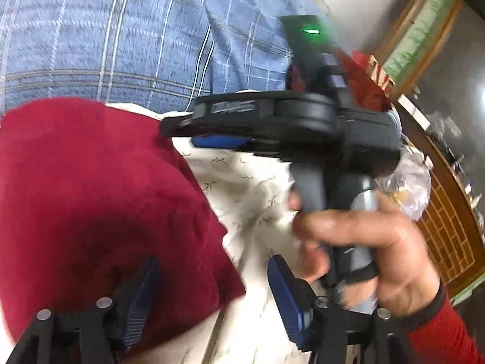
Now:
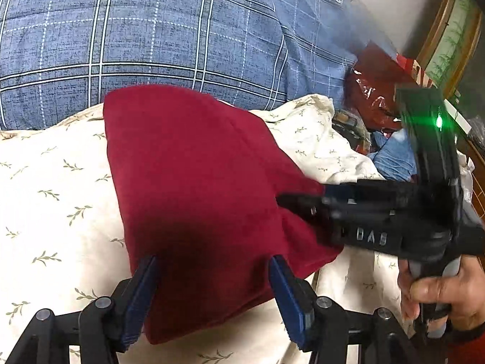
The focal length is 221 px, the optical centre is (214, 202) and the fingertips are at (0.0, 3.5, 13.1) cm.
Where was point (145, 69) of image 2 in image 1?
[47, 79]
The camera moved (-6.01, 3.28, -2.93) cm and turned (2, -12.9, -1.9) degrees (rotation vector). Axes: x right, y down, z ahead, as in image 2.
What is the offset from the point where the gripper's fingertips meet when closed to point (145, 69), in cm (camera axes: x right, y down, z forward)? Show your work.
Match in image 1: (47, 79)
Lens distortion: too large to triangulate
Depth by eye ≈ 25.5 cm
Right of the camera ≈ -9.4 cm
Down from the camera ≈ -18.3 cm
Offset = (right, down, depth) − fingertips = (-9.4, -18.3, 25.5) − (0.0, 3.5, 13.1) = (-9.4, -21.8, 12.4) cm
Is that point where the fingertips would close? no
